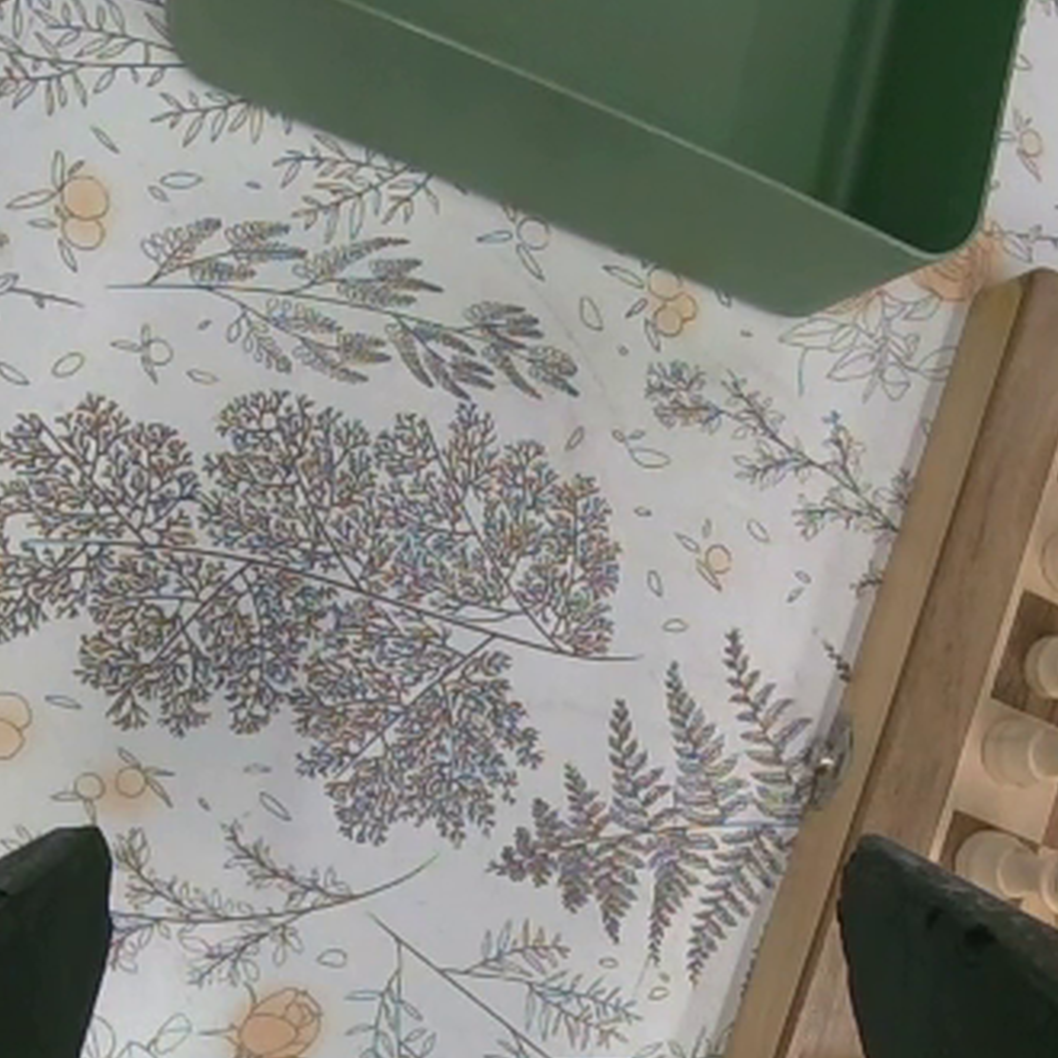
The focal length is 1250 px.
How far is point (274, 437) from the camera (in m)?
0.289
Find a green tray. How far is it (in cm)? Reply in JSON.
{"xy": [745, 97], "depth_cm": 32.4}
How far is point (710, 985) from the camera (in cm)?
32.8
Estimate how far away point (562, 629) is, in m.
0.313
